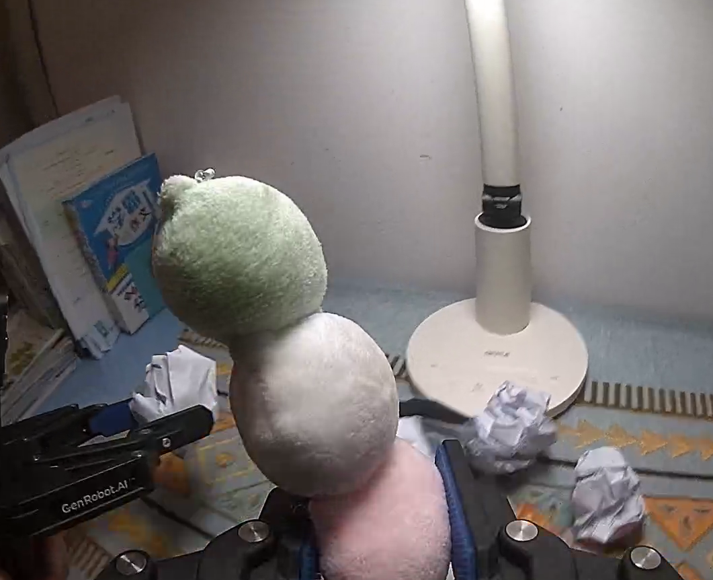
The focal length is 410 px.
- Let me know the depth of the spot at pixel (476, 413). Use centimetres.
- 27.6 cm
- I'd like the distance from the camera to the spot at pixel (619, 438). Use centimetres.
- 24.1 cm
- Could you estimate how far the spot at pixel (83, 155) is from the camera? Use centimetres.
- 43.1 cm
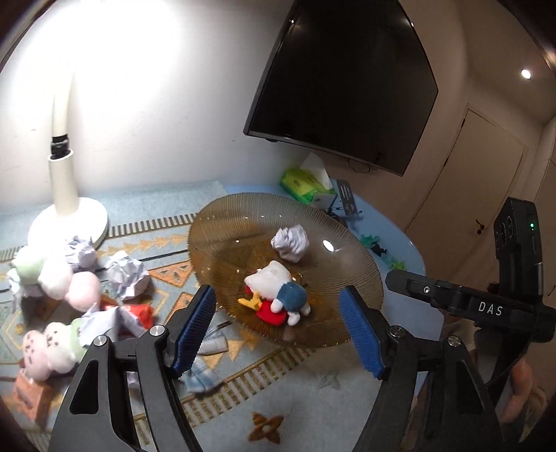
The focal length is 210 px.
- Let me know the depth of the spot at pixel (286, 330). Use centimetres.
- 23.5 cm
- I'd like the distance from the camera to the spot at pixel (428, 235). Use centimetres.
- 204.3 cm
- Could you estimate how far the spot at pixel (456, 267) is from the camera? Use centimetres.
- 175.5 cm
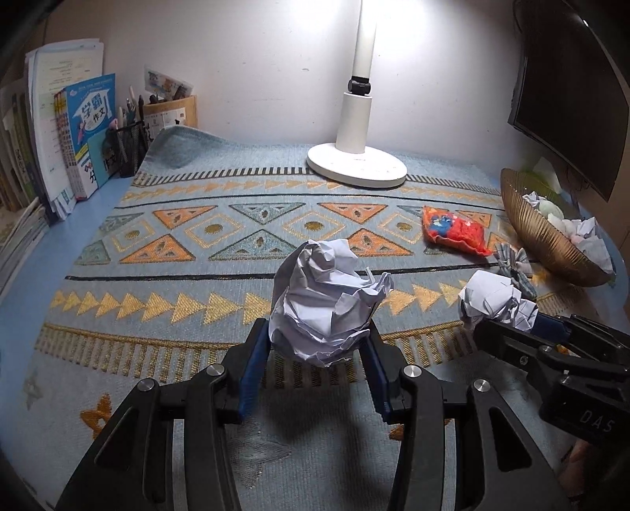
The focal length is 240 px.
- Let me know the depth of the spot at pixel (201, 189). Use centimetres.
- 27.6 cm
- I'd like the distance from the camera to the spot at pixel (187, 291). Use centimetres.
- 16.4 cm
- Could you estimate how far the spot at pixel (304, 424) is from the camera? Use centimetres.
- 10.7 cm
